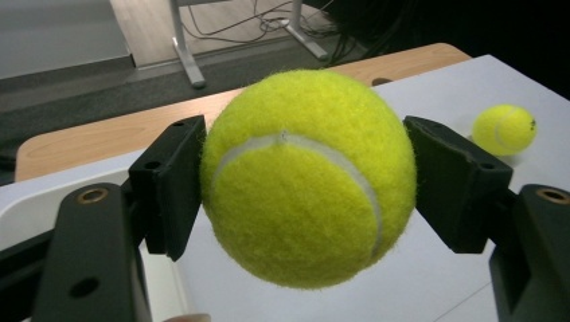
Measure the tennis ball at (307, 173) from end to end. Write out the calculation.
Real size ≈ 6.6 cm
Edge pixels: (307, 70), (307, 287)
Size in the image = 287 - 70 = 217 px
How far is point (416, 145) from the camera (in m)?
0.10
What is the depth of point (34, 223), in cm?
20.8
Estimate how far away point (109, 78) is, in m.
1.58
